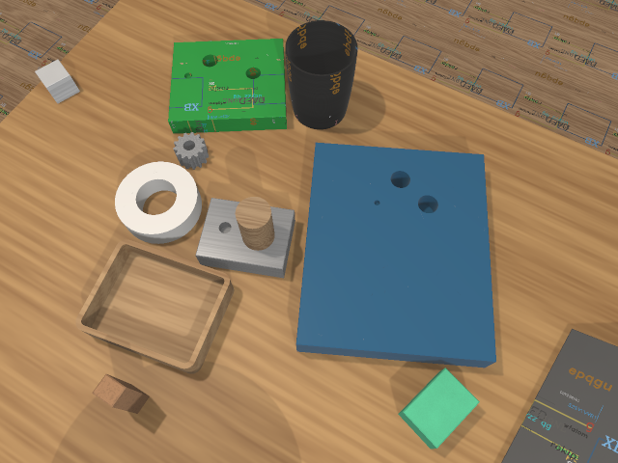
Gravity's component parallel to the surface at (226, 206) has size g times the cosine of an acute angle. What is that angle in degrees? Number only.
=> 90
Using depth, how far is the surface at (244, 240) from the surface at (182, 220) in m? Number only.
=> 0.057
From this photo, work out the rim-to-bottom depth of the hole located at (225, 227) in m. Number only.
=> 0.008
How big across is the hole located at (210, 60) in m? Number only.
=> 0.014
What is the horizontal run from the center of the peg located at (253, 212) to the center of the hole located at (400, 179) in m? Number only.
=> 0.120
